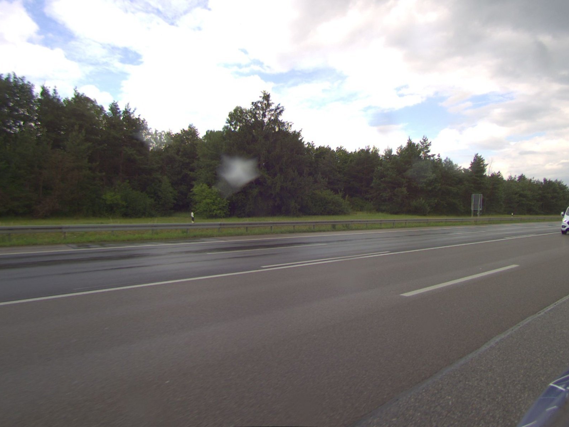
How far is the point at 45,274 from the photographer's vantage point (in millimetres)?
8049

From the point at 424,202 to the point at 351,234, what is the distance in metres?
34.0

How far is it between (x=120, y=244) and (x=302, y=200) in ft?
84.0

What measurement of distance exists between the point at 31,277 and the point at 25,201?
84.5 feet

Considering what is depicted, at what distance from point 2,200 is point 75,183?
558 centimetres

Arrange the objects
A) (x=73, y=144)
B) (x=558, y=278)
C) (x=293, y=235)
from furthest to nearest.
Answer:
(x=73, y=144), (x=293, y=235), (x=558, y=278)

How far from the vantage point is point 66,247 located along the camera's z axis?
13.4 meters

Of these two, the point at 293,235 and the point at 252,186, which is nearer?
the point at 293,235

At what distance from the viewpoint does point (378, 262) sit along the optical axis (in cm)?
1029

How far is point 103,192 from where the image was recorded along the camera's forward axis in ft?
104

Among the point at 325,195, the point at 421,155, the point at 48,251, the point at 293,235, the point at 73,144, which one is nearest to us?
the point at 48,251

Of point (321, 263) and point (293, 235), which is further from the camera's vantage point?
point (293, 235)

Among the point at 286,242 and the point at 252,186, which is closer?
the point at 286,242

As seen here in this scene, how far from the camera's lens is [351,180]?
65160 millimetres

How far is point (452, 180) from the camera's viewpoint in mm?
63459

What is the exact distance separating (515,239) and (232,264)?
16089 millimetres

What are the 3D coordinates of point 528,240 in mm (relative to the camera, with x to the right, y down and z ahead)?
(12226, 1307, 18005)

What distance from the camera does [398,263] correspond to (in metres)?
9.97

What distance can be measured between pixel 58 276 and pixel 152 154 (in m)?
41.1

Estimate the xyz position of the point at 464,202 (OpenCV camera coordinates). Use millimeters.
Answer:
(31926, -1849, 63259)

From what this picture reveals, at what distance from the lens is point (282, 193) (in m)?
35.8

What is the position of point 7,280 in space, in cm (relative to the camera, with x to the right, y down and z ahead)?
(-570, 133, 716)

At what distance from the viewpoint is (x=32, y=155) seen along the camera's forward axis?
2854 cm
